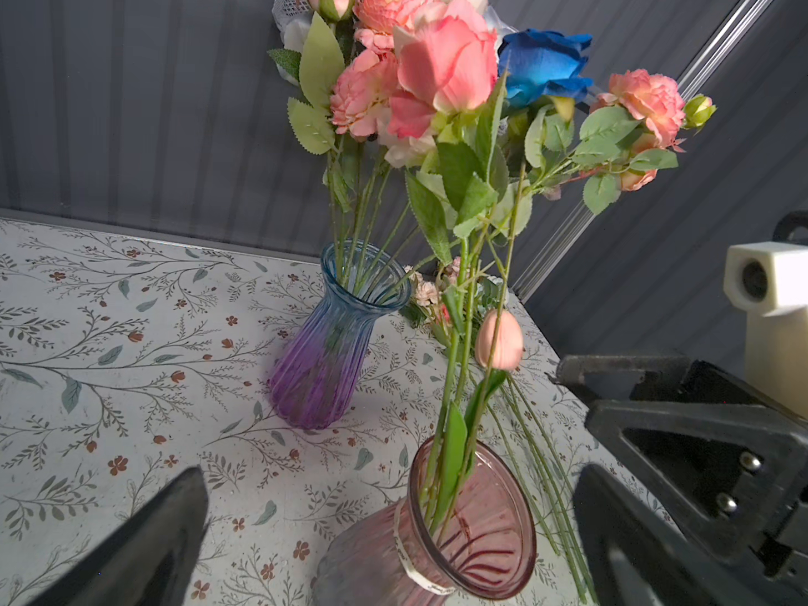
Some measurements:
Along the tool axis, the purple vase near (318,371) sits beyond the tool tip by 26.6 cm.
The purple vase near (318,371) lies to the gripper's left.
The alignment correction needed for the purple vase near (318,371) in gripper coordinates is 7.7 cm left and 19.0 cm down.
